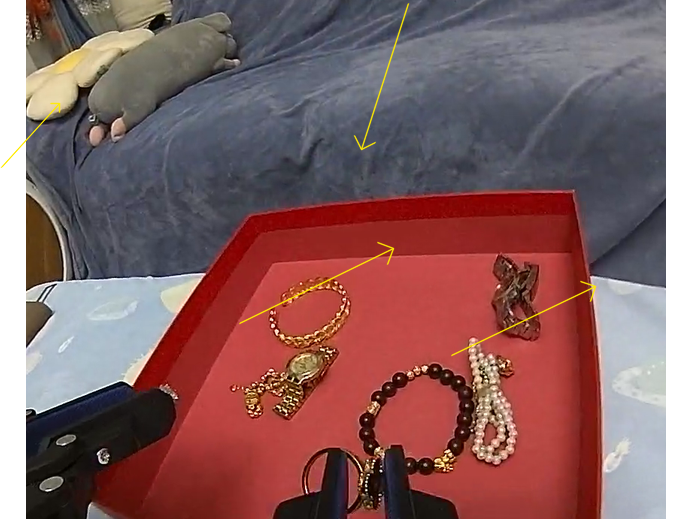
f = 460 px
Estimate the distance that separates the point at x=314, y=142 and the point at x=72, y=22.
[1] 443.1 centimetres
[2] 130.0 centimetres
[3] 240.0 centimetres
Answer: [2] 130.0 centimetres
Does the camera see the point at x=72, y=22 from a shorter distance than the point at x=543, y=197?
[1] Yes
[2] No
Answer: [2] No
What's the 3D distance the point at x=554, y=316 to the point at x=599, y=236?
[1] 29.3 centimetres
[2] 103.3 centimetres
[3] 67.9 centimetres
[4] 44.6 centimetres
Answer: [4] 44.6 centimetres
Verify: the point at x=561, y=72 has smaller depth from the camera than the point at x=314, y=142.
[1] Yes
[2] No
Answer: [1] Yes
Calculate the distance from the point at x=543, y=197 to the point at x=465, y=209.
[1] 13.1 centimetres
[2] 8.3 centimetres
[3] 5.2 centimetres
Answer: [3] 5.2 centimetres
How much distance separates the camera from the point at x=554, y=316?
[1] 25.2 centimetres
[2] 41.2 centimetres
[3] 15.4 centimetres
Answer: [1] 25.2 centimetres
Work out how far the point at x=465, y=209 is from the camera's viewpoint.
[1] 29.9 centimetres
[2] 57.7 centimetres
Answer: [1] 29.9 centimetres
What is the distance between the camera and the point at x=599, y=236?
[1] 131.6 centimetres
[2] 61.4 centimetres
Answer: [2] 61.4 centimetres
